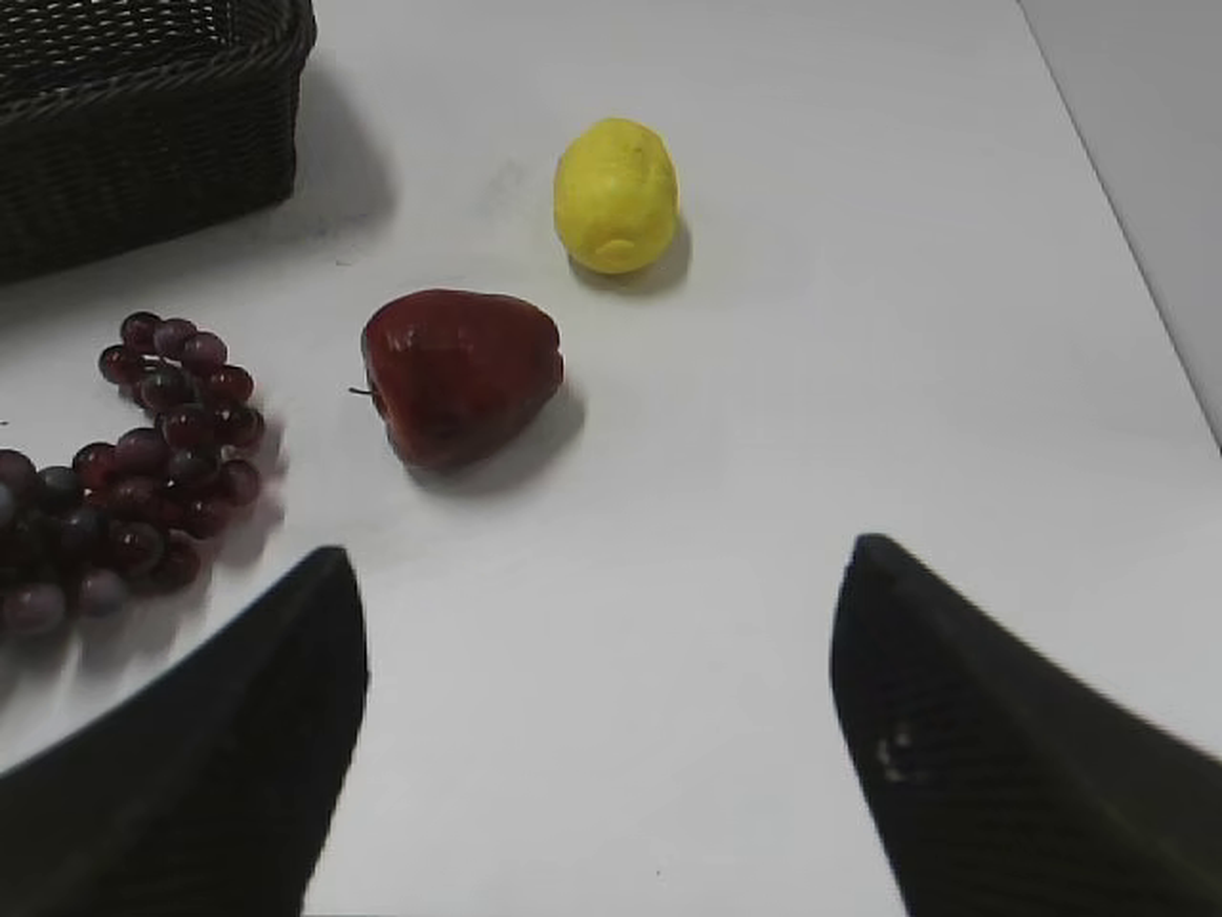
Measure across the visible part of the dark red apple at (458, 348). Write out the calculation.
Real size: about 6.9 cm
Edges: (433, 289), (500, 448)
Size in pixels = sqrt((500 - 433)^2 + (448 - 289)^2) = 173 px
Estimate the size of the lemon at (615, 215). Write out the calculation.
Real size: about 7.5 cm
Edges: (615, 119), (615, 276)
Size in pixels = 276 - 119 = 157 px
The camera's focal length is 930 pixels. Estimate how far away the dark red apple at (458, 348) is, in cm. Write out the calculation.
Distance from the camera = focal length * real size / size in pixels = 930 * 6.9 / 173 = 37.1 cm
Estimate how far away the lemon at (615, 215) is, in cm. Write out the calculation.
Distance from the camera = focal length * real size / size in pixels = 930 * 7.5 / 157 = 44.4 cm
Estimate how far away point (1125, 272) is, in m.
0.48
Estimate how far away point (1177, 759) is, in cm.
7.3
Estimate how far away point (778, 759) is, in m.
0.33
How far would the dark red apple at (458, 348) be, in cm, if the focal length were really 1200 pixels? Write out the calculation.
Distance from the camera = focal length * real size / size in pixels = 1200 * 6.9 / 173 = 47.9 cm
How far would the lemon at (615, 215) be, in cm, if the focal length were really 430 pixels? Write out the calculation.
Distance from the camera = focal length * real size / size in pixels = 430 * 7.5 / 157 = 20.5 cm
